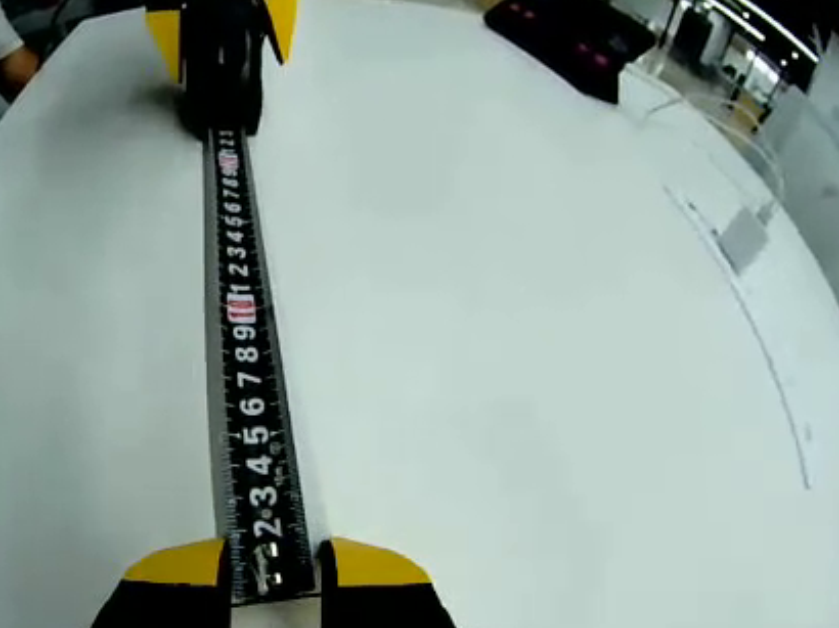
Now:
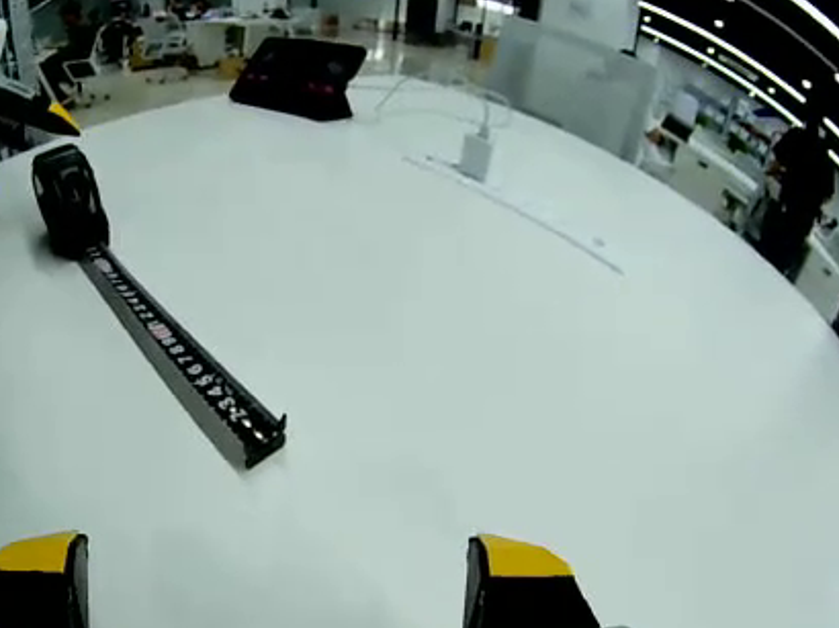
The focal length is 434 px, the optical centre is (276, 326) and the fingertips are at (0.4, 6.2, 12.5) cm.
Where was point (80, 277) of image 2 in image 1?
[198, 161]
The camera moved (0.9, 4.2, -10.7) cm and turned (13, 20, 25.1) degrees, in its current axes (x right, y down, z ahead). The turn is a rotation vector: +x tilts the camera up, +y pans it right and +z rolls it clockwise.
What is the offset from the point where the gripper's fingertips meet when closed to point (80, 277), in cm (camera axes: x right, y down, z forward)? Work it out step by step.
In image 1: (198, 161)
Lens distortion: too large to triangulate
Depth by eye ~ 30.8 cm
Right of the camera ~ -15.0 cm
Down from the camera ~ -3.8 cm
From the fingertips = (right, down, depth) - fingertips = (-15.0, -3.8, 30.8) - (0.4, 6.2, 12.5) = (-15.4, -10.0, 18.3) cm
If I closed now, would that point be between the fingertips? no
